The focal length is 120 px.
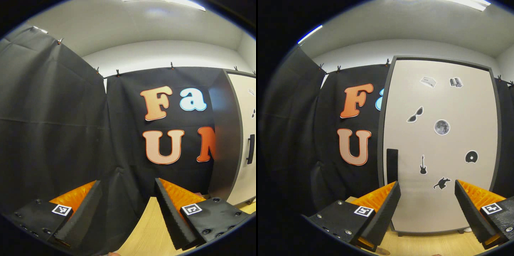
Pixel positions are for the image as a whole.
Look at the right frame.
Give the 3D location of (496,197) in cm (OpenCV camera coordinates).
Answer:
(9.6, 8.0, 4.9)

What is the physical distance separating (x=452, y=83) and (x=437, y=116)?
15.0cm

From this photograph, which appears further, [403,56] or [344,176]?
[344,176]

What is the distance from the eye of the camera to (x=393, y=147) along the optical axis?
0.33 meters

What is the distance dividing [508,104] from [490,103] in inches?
36.46

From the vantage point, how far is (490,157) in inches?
9.40

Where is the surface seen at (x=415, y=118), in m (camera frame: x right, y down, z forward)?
(0.088, -0.033, 0.327)

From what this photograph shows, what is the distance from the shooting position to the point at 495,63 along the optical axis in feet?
3.94

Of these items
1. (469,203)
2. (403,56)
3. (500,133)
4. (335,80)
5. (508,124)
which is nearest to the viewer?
(469,203)

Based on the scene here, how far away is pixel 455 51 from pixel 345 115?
222.3 cm

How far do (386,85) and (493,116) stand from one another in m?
0.39

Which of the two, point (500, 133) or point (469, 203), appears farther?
point (500, 133)

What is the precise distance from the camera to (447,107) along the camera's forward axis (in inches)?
11.98

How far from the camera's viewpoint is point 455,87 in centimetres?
30.3

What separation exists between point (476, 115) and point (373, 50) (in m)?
1.94

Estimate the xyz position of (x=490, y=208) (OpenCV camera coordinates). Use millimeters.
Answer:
(74, 77, 39)

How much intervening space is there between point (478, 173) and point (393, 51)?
199.5 cm

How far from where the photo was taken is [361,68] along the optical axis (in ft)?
3.09

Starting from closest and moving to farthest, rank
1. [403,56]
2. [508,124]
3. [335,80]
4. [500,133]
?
[500,133], [403,56], [508,124], [335,80]

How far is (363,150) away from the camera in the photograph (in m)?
0.87

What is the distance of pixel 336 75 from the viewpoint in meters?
1.02

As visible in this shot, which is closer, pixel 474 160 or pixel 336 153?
pixel 474 160

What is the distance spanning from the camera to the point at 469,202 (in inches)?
2.60
